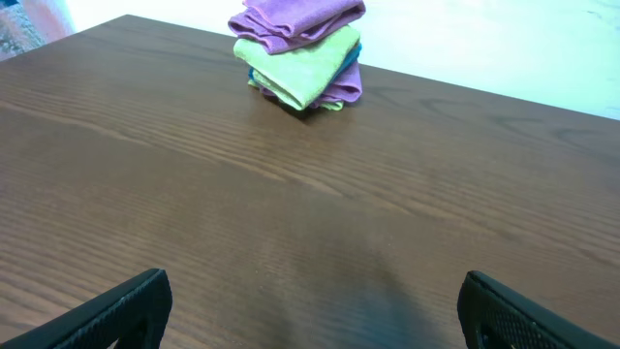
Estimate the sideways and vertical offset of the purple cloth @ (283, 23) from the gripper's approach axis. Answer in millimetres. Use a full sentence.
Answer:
Aligning the claw with the purple cloth @ (283, 23) in the gripper's frame takes 33 millimetres left and 69 millimetres up.
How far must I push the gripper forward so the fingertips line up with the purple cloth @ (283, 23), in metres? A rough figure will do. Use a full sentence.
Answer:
The approach depth from the fingertips to the purple cloth @ (283, 23) is about 0.33 metres.
